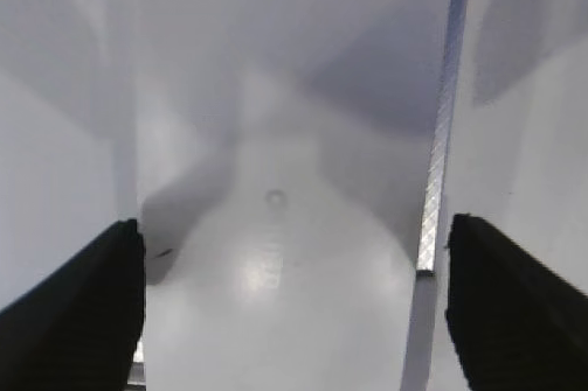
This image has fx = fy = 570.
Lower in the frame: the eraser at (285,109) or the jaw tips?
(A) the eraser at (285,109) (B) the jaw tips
(B)
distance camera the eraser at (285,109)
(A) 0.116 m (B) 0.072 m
(A)
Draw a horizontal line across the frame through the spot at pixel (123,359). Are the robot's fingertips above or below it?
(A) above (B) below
(A)
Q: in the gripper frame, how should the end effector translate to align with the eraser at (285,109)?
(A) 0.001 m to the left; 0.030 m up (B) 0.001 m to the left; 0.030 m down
(A)
